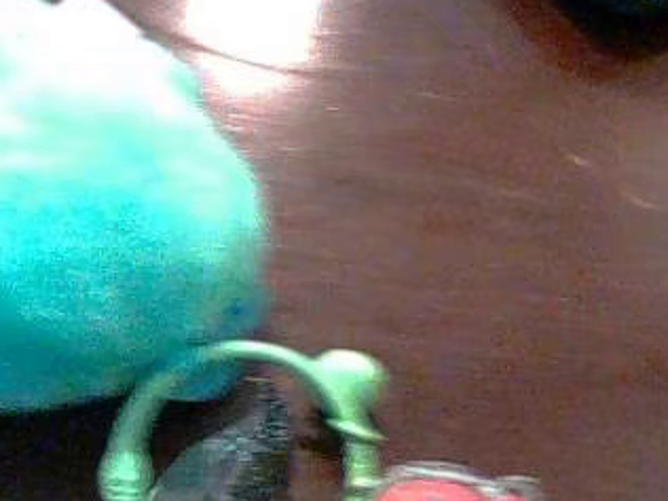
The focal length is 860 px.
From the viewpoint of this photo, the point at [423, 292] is 17 centimeters away.
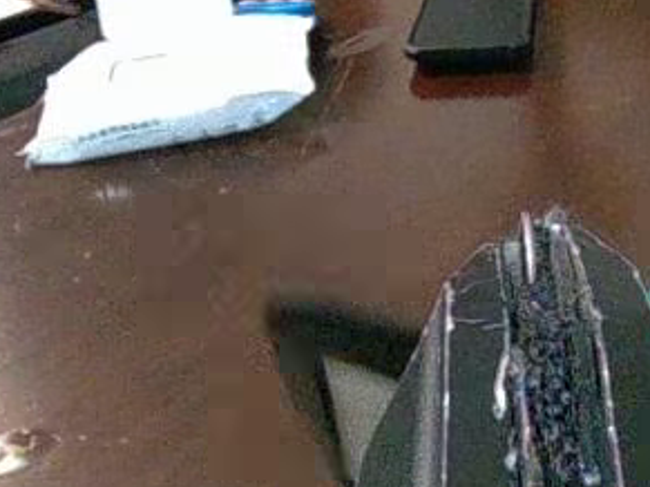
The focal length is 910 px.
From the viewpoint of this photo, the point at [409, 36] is 55 centimeters away.
